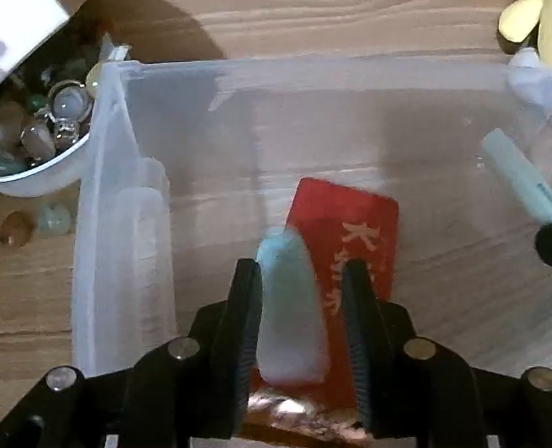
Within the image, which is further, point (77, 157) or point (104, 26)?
point (104, 26)

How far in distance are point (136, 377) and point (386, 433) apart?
0.05 m

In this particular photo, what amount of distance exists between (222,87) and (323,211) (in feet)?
0.26

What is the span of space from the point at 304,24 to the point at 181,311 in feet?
0.62

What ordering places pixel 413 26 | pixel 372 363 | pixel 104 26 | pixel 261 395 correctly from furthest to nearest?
pixel 413 26
pixel 104 26
pixel 261 395
pixel 372 363

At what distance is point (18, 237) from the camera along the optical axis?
18.2 centimetres

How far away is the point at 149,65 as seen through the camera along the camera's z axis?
14.5 cm

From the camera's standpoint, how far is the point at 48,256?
0.18 metres

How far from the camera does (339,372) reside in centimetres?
14.2

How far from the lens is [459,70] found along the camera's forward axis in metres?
0.17

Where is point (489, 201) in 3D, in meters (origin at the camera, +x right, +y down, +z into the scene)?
(0.127, -0.011, 0.220)

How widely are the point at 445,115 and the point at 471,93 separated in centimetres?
2.0

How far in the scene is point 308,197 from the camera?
0.20 metres

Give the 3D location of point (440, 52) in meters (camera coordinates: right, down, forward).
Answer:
(0.132, -0.135, 0.287)

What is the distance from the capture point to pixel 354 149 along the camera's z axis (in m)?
0.21

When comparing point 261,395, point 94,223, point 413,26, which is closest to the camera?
point 94,223

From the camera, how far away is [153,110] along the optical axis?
0.533ft

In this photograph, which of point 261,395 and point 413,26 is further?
point 413,26

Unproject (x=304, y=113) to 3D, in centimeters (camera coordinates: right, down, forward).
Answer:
(1.3, -5.0, 17.9)

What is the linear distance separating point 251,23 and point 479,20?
0.18 metres

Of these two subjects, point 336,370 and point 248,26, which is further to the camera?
point 248,26

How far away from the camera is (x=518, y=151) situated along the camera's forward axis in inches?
6.15

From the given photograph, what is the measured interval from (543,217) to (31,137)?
21.4 centimetres
